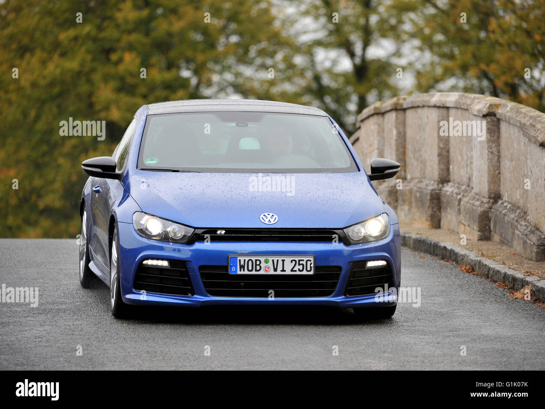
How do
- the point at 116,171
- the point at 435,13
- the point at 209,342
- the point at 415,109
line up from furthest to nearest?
the point at 435,13 → the point at 415,109 → the point at 116,171 → the point at 209,342

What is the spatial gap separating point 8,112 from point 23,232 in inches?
186

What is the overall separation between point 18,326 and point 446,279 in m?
6.76

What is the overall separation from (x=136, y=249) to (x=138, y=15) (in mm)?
62969

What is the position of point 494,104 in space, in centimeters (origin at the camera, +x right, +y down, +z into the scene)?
(257, -116, 2309)

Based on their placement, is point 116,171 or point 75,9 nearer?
point 116,171

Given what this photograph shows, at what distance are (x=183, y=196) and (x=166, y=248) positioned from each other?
60cm

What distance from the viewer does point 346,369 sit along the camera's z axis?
36.4ft

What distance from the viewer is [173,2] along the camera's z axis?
256ft

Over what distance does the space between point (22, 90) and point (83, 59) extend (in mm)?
3028

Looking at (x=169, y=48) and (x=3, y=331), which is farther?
(x=169, y=48)

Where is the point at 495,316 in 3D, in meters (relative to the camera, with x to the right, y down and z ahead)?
(1.70, 0.85, 15.23)

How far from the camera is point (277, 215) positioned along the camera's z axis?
13.6 meters

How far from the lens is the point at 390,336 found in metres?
13.4

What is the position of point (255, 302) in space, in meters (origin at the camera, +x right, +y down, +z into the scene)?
(-0.11, 0.67, 13.56)

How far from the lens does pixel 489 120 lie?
23360 millimetres

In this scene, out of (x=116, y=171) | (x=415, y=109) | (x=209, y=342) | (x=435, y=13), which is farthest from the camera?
(x=435, y=13)

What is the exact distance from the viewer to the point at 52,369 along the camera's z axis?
1089cm

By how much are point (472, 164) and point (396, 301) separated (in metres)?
11.1

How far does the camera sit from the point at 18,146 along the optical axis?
7862 centimetres

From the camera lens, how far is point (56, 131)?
77560mm

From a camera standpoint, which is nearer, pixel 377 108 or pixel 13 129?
pixel 377 108

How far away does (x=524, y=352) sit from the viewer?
1231 cm
